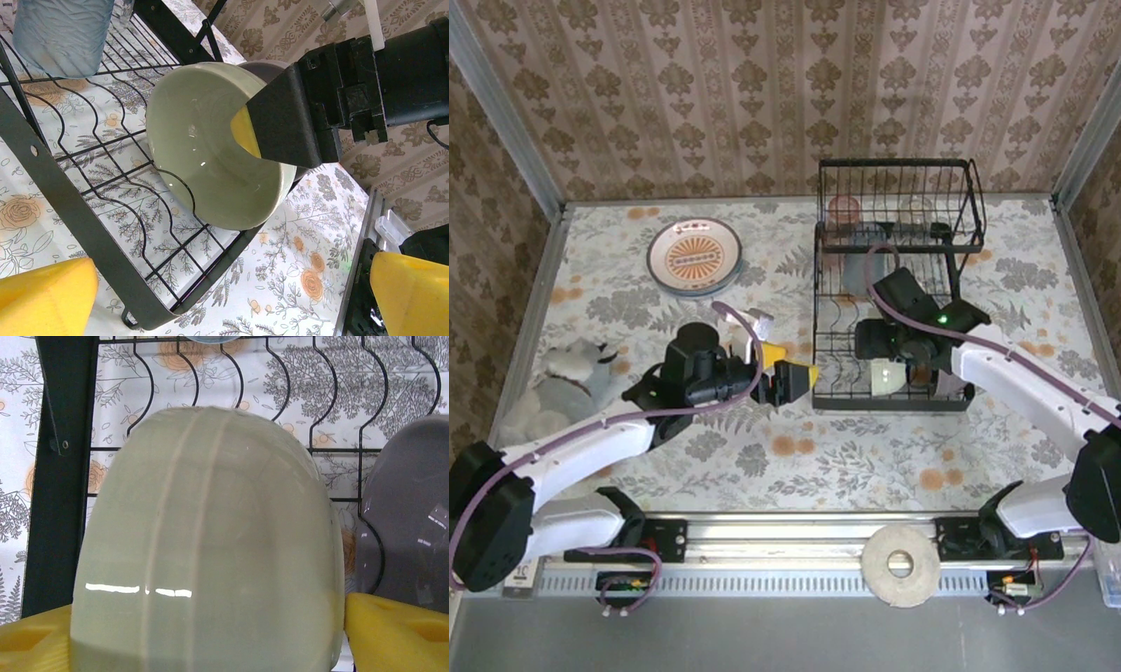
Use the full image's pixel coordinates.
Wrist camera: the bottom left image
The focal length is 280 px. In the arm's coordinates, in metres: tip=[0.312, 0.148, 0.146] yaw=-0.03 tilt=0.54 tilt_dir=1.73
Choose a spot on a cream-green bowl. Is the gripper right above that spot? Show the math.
Cream-green bowl: pixel (210, 546)
Where the gripper would land: (230, 608)
Offset right in the picture ~ -0.002 m
Offset up in the picture ~ 0.022 m
Picture right, in the arm's axes = (cos(yaw), sin(yaw)) = (cos(-0.03), sin(-0.03)) = (1.000, -0.030)
Picture up, in the arm's axes = (-sin(yaw), cos(yaw)) = (0.030, 1.000)
Move = offset right * picture right + offset up * picture up = -0.002 * (1.000, -0.030) + 0.022 * (0.030, 1.000) = (-0.001, 0.022) m
Goal = tip + move = (0.312, 0.148) + (-0.001, 0.022) = (0.311, 0.170) m
Length of the move = sqrt((-0.001)**2 + 0.022**2) = 0.022 m
Lined up (within 0.02 m)? 0.022 >= 0.02, so no
